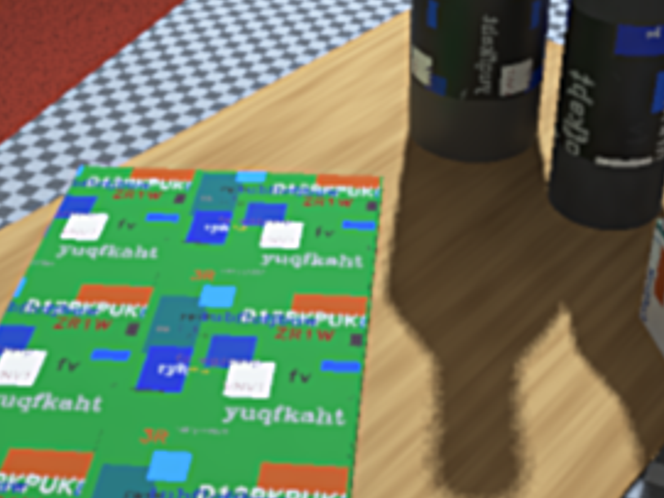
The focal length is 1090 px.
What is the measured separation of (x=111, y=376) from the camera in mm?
468

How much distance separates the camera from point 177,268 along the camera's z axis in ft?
1.718

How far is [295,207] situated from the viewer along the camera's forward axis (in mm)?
560

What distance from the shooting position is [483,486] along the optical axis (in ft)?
1.407

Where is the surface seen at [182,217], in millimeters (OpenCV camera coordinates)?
(-76, -17, 556)

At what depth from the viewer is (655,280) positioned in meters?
0.479

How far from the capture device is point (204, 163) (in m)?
0.612

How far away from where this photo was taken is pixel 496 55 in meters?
0.564

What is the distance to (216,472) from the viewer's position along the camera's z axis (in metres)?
0.426

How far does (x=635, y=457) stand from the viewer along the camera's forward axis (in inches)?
17.25

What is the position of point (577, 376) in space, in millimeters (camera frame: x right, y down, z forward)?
(106, 54, 474)
